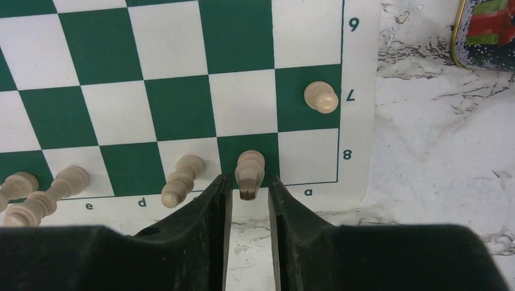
The board at pixel (145, 81) sits 0.08 m from the gripper's fingertips.
